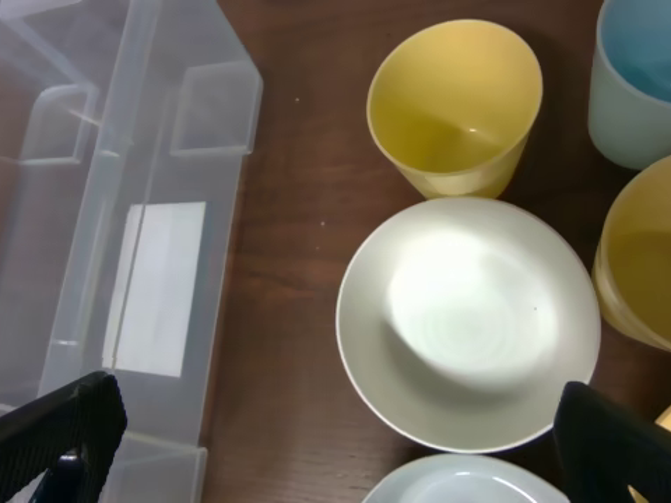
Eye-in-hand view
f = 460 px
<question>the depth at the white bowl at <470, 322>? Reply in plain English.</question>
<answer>Maybe 252 mm.</answer>
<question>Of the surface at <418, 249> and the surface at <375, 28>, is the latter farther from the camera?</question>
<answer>Yes.</answer>
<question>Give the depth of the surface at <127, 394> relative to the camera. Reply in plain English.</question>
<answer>Somewhere near 316 mm.</answer>
